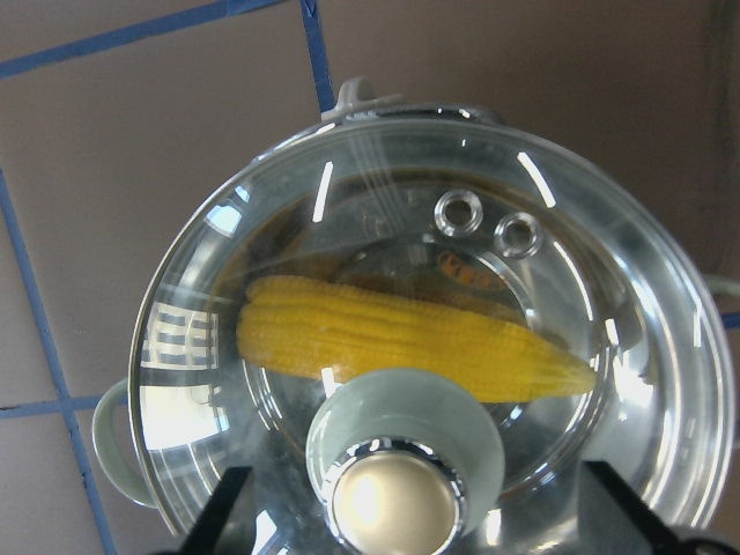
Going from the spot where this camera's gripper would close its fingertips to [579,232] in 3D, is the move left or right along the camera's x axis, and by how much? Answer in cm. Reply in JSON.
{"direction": "right", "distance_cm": 6.8}

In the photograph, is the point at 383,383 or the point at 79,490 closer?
the point at 383,383

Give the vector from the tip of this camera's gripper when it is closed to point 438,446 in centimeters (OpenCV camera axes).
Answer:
(0.8, -0.8, 0.1)

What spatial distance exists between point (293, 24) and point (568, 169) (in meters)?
0.209

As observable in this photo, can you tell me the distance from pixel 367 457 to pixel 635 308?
12.6 cm

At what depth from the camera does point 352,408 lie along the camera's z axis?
174 mm

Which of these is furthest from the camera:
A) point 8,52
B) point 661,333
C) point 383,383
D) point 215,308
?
point 8,52

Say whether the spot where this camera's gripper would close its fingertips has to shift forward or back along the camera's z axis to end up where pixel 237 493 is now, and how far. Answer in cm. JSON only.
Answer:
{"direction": "back", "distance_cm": 3.1}

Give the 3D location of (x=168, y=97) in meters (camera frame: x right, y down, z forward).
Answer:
(-0.134, -0.113, 0.341)

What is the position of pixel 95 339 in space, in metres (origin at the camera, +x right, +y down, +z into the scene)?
(-0.204, 0.047, 0.387)

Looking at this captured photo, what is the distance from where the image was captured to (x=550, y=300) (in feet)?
0.880

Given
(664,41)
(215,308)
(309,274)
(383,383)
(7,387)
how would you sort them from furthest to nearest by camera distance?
1. (7,387)
2. (664,41)
3. (309,274)
4. (215,308)
5. (383,383)

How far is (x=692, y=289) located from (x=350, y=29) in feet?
0.768

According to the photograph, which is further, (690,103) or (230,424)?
(690,103)

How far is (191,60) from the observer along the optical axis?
0.334 meters

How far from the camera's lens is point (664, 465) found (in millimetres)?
215

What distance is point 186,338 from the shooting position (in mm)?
240

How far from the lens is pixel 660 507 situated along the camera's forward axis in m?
0.215

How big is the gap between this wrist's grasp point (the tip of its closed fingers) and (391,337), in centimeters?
10.1

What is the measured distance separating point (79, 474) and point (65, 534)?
2.36 inches

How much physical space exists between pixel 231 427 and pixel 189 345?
0.167 ft

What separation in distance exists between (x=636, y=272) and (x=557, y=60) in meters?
0.158

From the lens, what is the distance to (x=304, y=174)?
215 millimetres

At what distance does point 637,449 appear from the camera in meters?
0.231

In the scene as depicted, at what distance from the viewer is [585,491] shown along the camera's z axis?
0.456 ft

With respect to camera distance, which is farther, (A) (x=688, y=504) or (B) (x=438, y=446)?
(A) (x=688, y=504)

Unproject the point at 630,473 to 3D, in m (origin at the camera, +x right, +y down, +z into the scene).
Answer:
(0.111, 0.087, 0.232)
